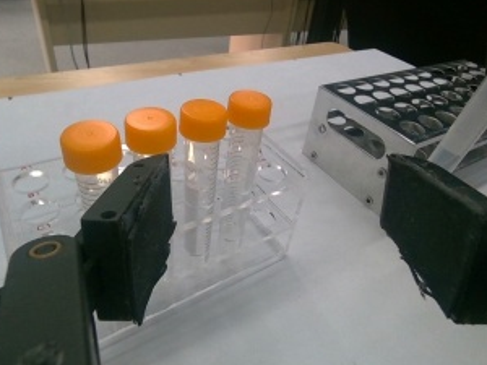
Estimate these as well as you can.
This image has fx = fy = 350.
- how wide is the orange cap seen at (90,138), more than 4.9 centimeters?
A. Yes B. No
- B. No
